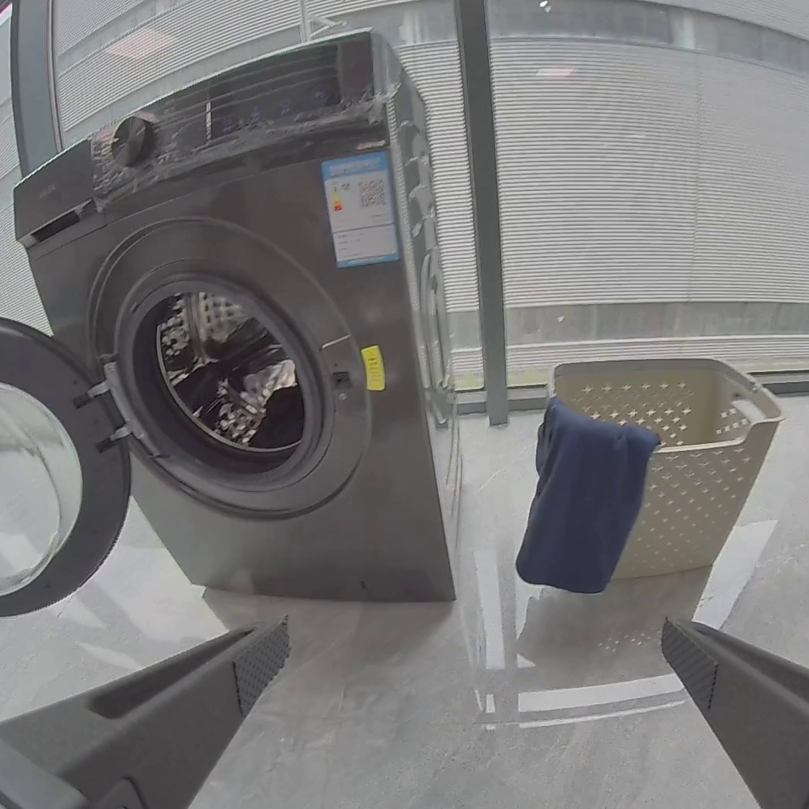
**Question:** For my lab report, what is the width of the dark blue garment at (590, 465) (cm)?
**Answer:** 15 cm.

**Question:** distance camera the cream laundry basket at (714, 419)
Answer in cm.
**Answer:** 75 cm.

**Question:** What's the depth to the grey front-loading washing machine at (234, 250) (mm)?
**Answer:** 395 mm.

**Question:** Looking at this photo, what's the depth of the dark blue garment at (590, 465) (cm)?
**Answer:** 54 cm.

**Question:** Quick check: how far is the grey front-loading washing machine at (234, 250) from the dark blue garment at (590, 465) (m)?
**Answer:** 0.52 m.

